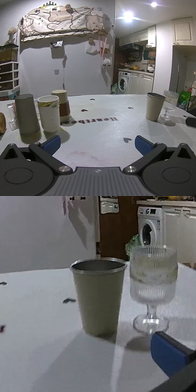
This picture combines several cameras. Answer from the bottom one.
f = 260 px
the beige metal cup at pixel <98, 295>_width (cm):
6.6
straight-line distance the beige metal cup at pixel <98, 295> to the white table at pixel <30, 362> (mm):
132
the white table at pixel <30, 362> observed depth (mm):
323
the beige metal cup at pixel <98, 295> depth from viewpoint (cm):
35.8
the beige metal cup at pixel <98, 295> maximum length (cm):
12.0
